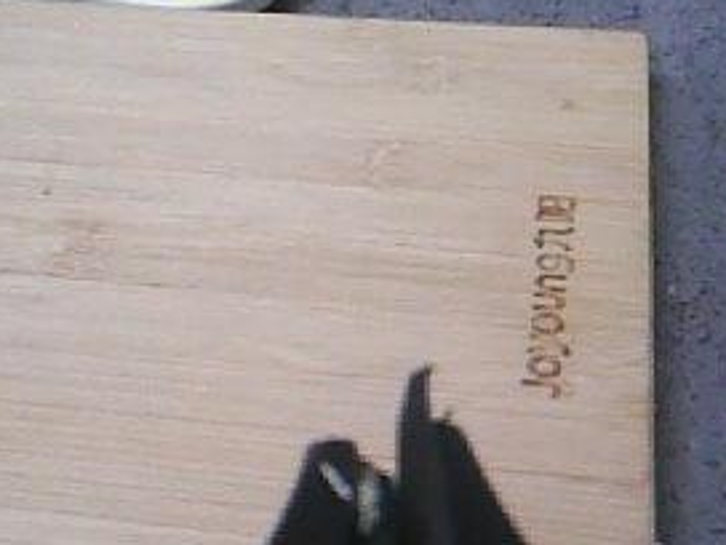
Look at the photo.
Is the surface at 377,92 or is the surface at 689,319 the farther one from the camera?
Measured from the camera, the farther of the surface at 377,92 and the surface at 689,319 is the surface at 377,92.

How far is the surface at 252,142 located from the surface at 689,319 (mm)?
The segment joining the surface at 252,142 and the surface at 689,319 has a length of 126 mm.

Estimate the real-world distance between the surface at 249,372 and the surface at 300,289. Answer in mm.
The straight-line distance between the surface at 249,372 and the surface at 300,289 is 29 mm.

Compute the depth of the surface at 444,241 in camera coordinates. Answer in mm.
The depth of the surface at 444,241 is 330 mm.

